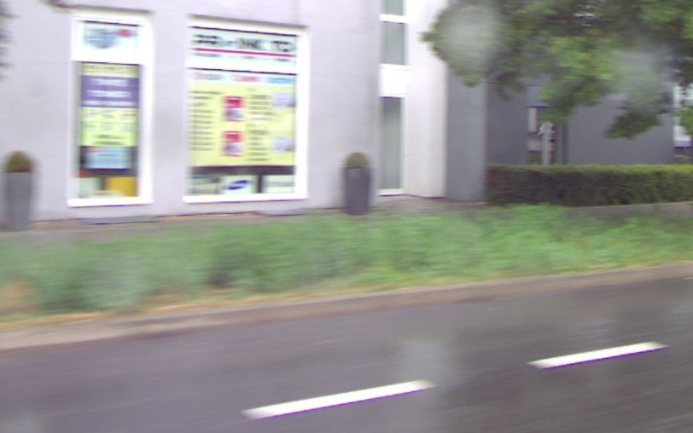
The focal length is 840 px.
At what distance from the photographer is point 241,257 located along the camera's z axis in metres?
6.97

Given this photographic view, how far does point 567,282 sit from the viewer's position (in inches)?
313

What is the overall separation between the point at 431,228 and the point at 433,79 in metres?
9.42

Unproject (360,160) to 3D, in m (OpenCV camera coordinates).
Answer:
(0.22, -0.90, 14.18)

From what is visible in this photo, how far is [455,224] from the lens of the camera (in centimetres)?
864

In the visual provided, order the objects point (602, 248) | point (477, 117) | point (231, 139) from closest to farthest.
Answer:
point (602, 248), point (231, 139), point (477, 117)

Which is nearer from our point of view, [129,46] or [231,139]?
[129,46]

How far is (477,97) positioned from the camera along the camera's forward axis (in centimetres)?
1715

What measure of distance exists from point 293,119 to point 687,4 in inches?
265

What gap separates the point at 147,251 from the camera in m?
6.32

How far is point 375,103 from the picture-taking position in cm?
1529

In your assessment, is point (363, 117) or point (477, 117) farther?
point (477, 117)

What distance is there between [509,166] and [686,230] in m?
6.23

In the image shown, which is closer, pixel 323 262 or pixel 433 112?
pixel 323 262

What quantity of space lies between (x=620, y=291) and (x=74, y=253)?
191 inches

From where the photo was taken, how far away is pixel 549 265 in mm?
7996

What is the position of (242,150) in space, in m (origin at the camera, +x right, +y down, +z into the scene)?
(-1.75, -1.06, 13.96)

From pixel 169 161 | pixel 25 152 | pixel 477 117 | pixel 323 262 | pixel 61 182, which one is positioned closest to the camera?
pixel 323 262

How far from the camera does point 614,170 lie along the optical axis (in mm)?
17624

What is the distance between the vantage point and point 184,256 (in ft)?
25.0

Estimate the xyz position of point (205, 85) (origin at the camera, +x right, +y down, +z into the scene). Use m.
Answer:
(-2.31, -2.04, 13.40)

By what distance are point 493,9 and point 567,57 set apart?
179 cm

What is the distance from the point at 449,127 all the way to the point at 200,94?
594cm
